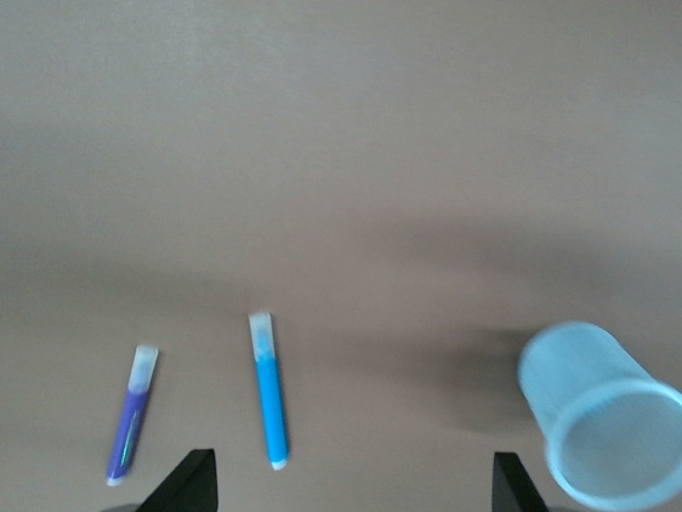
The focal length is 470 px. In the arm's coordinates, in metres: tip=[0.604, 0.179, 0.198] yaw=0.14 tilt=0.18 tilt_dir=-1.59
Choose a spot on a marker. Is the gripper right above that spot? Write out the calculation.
Marker: at (141, 373)
Spot straight below the gripper: (380, 298)
Offset right in the image: about -0.188 m
Offset up in the image: about -0.057 m
Image right, in the arm's axes = (cos(yaw), sin(yaw)) = (cos(0.14), sin(0.14)) = (0.990, 0.140)
Image up, in the arm's axes = (-sin(yaw), cos(yaw)) = (-0.140, 0.990)
Move = offset right * image right + offset up * image up = -0.188 * (0.990, 0.140) + (-0.057) * (-0.140, 0.990) = (-0.178, -0.083) m
Goal = tip + move = (0.604, 0.179) + (-0.178, -0.083) = (0.426, 0.096) m
Length of the move = sqrt((-0.178)^2 + (-0.083)^2) = 0.196 m
Lined up (within 0.02 m)? 0.196 >= 0.02, so no
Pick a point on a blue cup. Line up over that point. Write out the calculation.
Blue cup: at (624, 436)
Spot straight below the gripper: (380, 298)
Offset right in the image: about 0.172 m
Offset up in the image: about -0.090 m
Image right, in the arm's axes = (cos(yaw), sin(yaw)) = (cos(0.14), sin(0.14)) = (0.990, 0.140)
Image up, in the arm's axes = (-sin(yaw), cos(yaw)) = (-0.140, 0.990)
Move = offset right * image right + offset up * image up = 0.172 * (0.990, 0.140) + (-0.090) * (-0.140, 0.990) = (0.183, -0.065) m
Goal = tip + move = (0.604, 0.179) + (0.183, -0.065) = (0.787, 0.114) m
Length of the move = sqrt(0.183^2 + (-0.065)^2) = 0.194 m
Lined up to begin with (within 0.02 m)? 0.194 >= 0.02, so no
